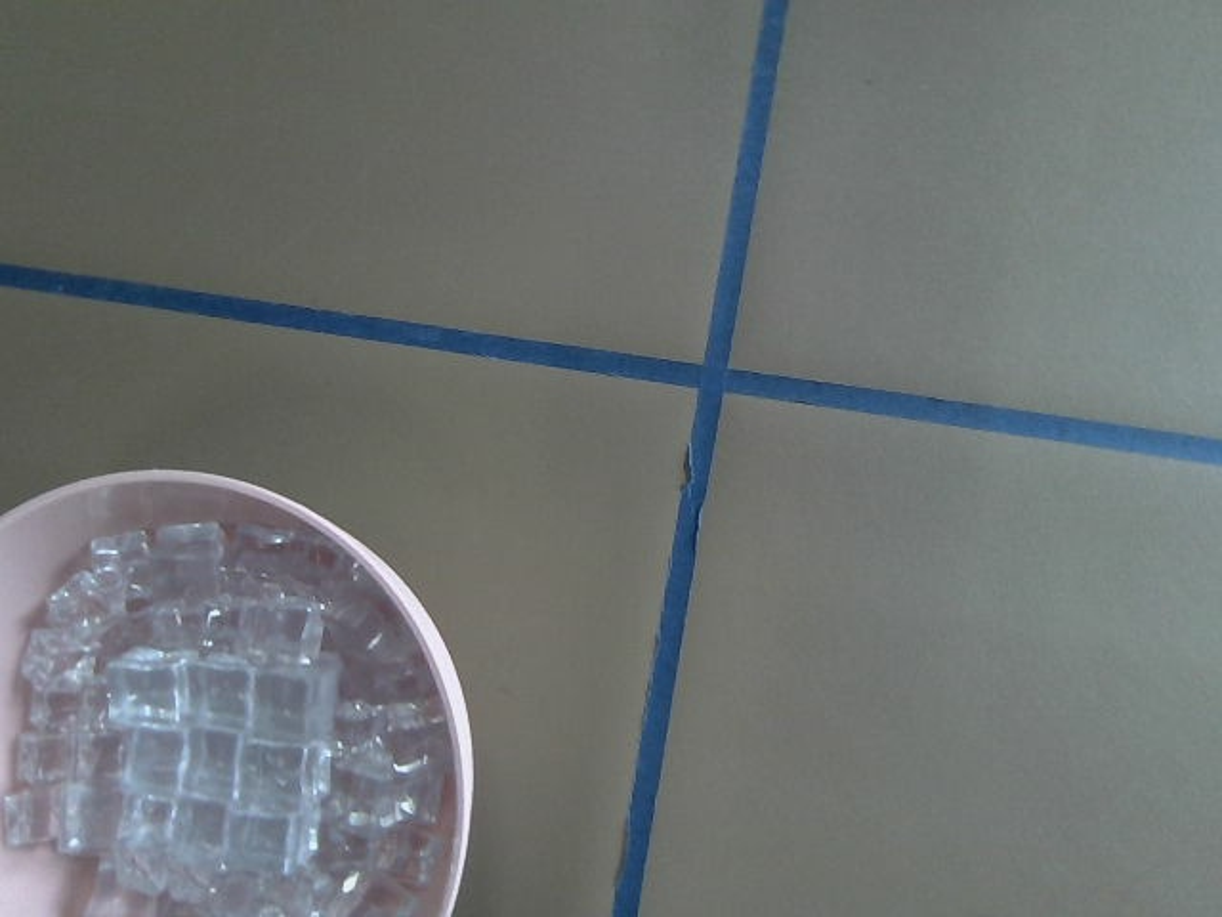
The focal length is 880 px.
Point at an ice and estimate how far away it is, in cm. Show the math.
Location: (31, 810)
Edge pixels: (31, 788), (31, 843)
Apparent span = 843 − 788 = 55 px
True span ≈ 1.9 cm
Distance = focal length × true span ÷ apparent span = 880 × 1.9 ÷ 55 = 30.4 cm
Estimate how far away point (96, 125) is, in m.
0.396
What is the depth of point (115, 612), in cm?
32.3
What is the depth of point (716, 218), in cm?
36.8
